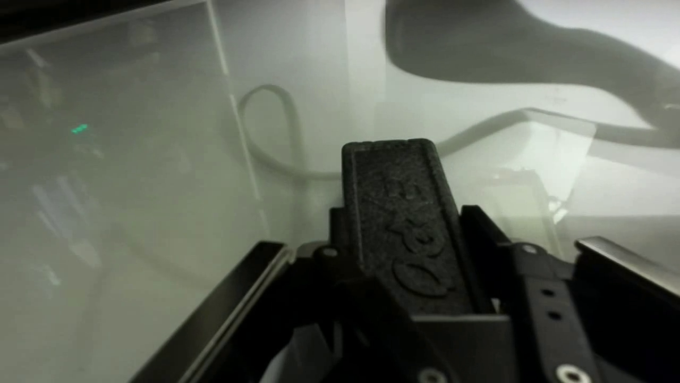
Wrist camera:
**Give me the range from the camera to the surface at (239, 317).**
about 3.6 in

